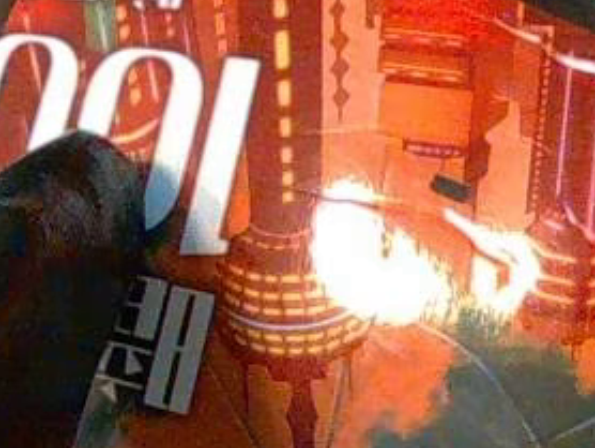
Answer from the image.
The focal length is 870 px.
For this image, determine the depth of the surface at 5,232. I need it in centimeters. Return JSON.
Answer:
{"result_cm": 7.5}
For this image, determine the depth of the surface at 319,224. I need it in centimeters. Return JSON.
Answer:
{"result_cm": 9.9}
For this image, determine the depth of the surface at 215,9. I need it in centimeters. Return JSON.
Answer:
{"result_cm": 11.2}
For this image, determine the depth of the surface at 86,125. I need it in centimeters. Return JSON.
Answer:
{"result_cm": 11.5}
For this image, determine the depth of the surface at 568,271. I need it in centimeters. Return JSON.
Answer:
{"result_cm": 9.5}
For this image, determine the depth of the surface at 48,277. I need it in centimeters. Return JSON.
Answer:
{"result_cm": 7.7}
